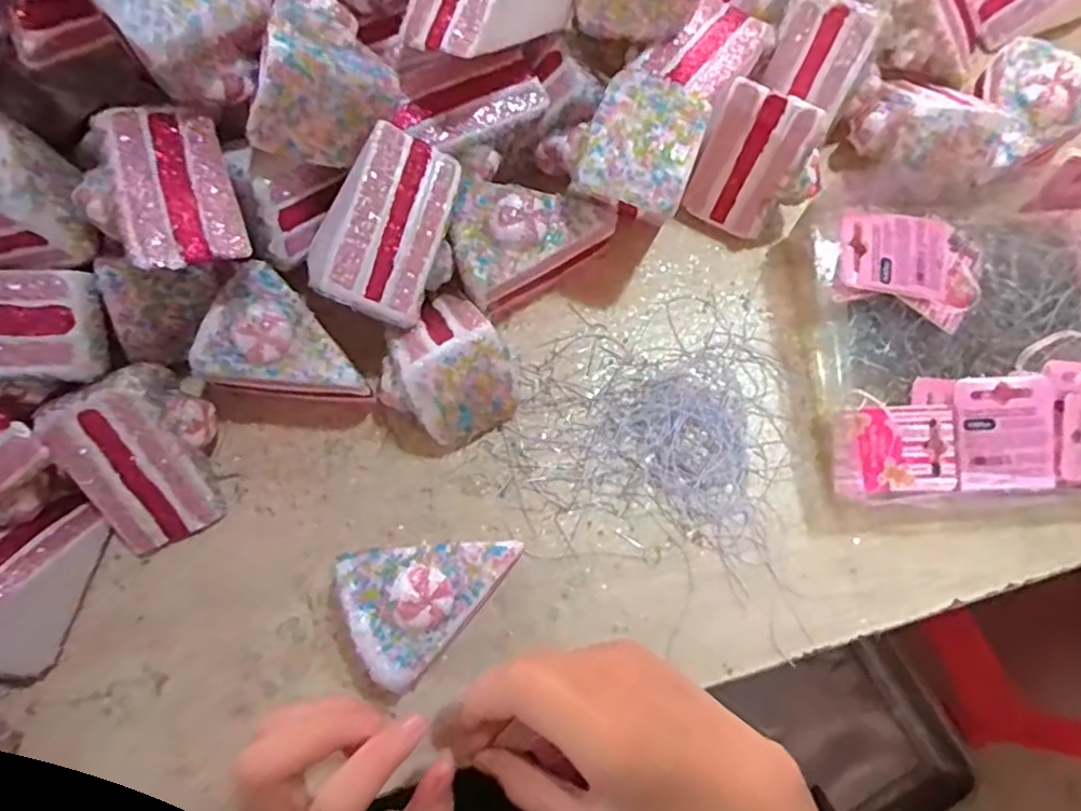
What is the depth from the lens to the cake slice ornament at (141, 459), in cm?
33.3
